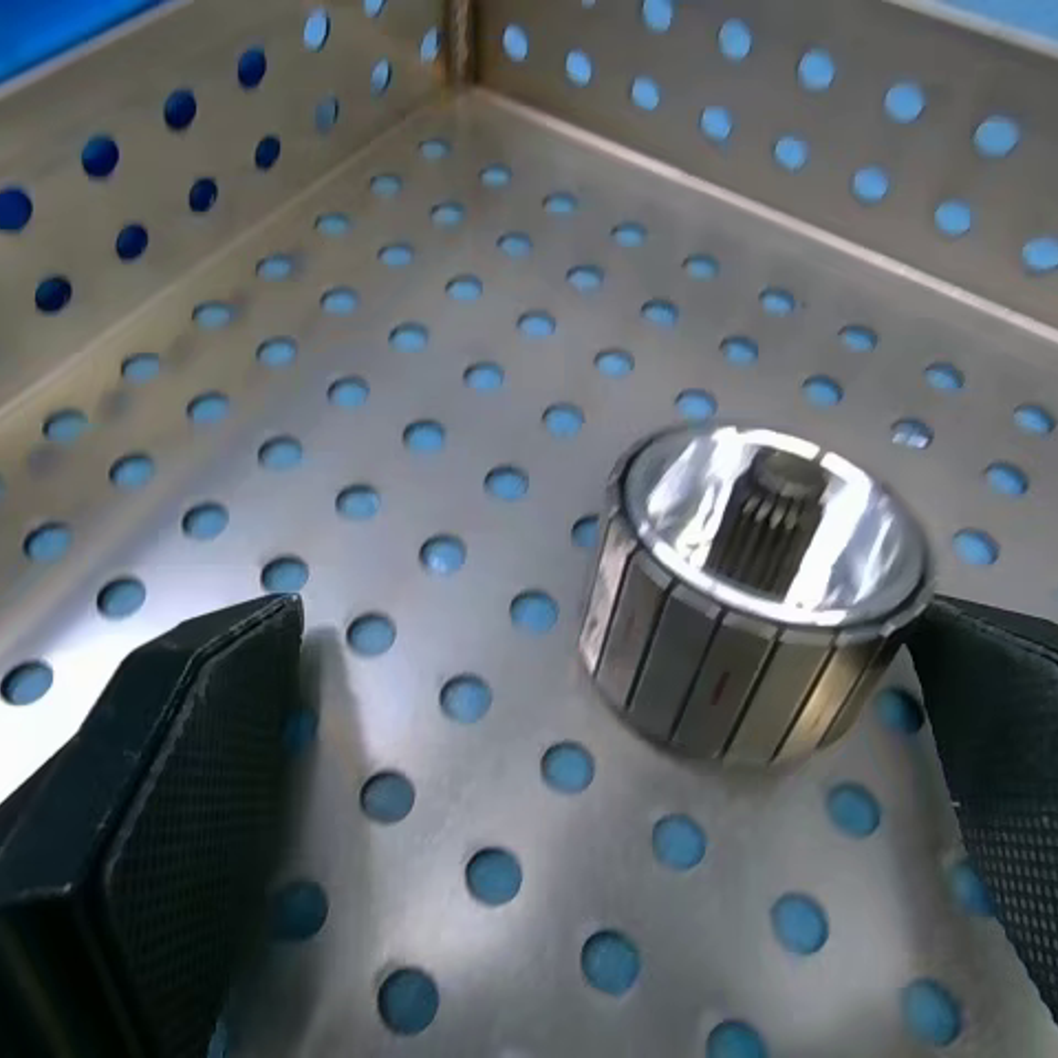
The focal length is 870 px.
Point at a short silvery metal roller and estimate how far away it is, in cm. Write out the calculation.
Position in the image: (763, 574)
Edge pixels: (726, 760), (790, 438)
Size in pixels = sqrt((790 - 726)**2 + (760 - 438)**2) = 328 px
Physical size ~ 3.6 cm
Depth = focal length * physical size / size in pixels = 870 * 3.6 / 328 = 9.5 cm
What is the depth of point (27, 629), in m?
0.107
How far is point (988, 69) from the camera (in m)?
0.126
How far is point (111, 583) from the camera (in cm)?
11.1
